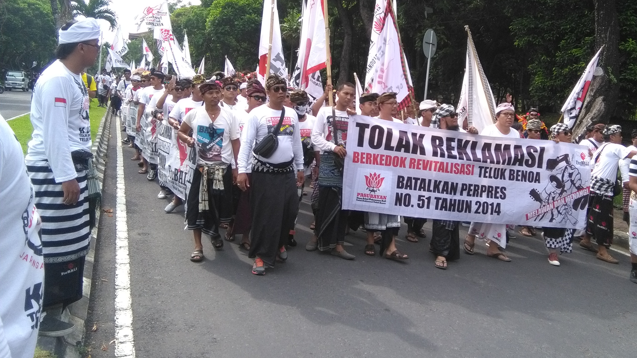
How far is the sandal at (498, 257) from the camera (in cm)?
665.0
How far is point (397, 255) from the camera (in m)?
6.225
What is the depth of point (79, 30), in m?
3.275
